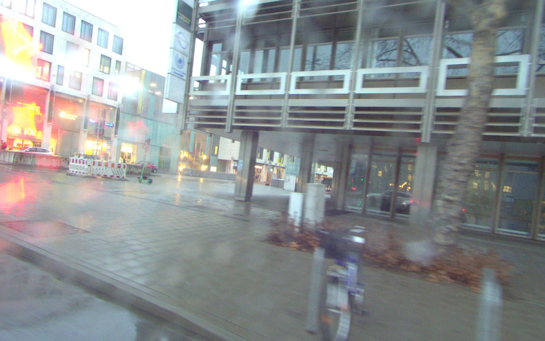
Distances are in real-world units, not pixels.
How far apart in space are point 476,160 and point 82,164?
2069 centimetres

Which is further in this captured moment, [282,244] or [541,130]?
[541,130]

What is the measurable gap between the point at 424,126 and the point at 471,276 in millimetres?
7219

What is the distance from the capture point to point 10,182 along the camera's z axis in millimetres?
12936

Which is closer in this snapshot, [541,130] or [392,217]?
[541,130]

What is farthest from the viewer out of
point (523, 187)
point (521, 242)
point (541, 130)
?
point (523, 187)

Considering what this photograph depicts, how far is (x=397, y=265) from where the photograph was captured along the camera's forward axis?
661 cm

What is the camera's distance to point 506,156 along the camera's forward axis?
1374cm

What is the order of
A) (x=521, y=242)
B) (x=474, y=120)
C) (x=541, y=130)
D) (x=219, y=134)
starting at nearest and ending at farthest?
1. (x=474, y=120)
2. (x=541, y=130)
3. (x=521, y=242)
4. (x=219, y=134)

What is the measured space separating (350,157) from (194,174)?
48875mm

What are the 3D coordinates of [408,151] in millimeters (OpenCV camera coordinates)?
(5883, -761, 15299)

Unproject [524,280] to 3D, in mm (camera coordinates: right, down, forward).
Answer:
(4925, 2077, 6897)

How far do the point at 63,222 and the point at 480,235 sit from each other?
13143 mm

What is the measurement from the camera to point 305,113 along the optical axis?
42.7 ft

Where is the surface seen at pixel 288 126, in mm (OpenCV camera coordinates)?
(598, -1606, 13166)

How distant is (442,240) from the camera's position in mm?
7065

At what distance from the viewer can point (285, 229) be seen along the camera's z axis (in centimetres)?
806

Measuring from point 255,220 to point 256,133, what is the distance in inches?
251

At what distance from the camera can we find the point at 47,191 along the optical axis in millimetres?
11840

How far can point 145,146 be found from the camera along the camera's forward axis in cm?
2664

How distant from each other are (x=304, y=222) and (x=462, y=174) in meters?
3.49

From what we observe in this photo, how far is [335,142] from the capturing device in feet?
53.2

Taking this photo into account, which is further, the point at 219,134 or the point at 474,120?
the point at 219,134
